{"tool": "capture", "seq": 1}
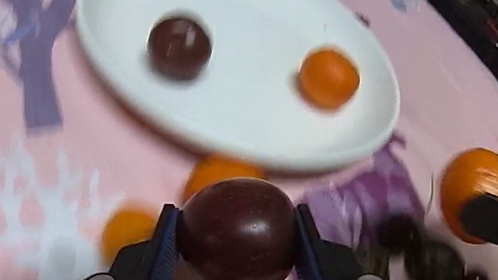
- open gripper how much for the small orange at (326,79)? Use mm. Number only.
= 44
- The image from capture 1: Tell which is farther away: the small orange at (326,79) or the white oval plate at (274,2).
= white oval plate
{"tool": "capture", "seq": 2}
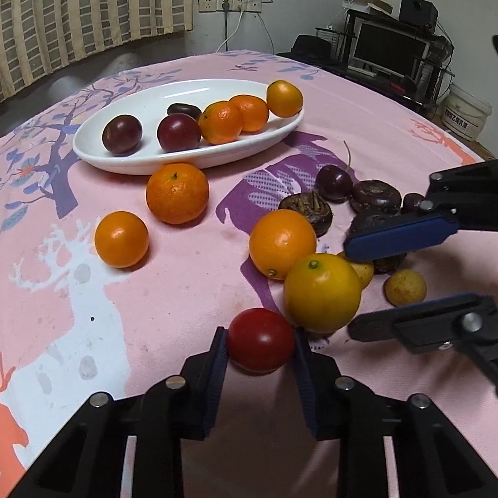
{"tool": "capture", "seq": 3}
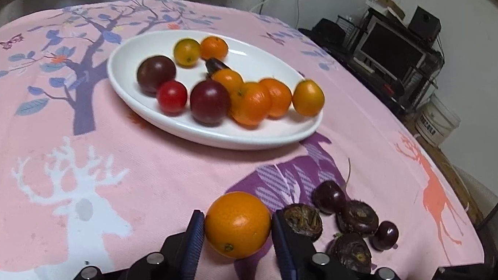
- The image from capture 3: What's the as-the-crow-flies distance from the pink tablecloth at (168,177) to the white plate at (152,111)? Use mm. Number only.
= 51
